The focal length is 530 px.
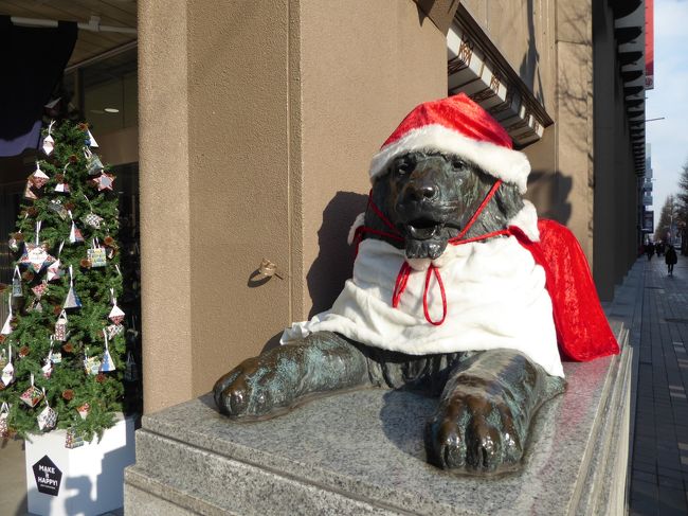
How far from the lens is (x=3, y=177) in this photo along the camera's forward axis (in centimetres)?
759

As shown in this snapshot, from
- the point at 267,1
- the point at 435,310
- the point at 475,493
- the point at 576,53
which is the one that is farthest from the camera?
the point at 576,53

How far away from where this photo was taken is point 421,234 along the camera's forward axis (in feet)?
7.06

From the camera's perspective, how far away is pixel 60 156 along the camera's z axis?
3939mm

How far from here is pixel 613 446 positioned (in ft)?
7.16

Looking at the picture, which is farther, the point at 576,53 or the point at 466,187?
the point at 576,53

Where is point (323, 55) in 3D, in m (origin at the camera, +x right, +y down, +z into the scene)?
(-0.12, -1.14, 3.01)

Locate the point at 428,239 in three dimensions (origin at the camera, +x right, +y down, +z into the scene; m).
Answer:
(0.34, -0.07, 2.14)

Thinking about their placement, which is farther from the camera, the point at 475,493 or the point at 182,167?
the point at 182,167

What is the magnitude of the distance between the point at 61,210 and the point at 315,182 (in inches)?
81.1

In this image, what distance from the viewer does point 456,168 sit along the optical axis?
2.30 m

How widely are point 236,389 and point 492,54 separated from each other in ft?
17.5

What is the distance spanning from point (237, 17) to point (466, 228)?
74.9 inches

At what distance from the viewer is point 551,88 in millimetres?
9852

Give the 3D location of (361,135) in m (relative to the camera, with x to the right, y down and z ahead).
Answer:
(0.11, -0.77, 3.35)

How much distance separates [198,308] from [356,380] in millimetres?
1376

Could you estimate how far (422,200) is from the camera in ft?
6.79

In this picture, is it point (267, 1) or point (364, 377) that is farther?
point (267, 1)

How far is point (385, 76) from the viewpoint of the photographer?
361 cm

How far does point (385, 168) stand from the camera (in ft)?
8.02

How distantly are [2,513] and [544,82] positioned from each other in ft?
31.3

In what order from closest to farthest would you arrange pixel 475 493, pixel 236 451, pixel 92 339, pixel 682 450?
1. pixel 475 493
2. pixel 236 451
3. pixel 92 339
4. pixel 682 450

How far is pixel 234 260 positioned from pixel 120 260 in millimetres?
1422
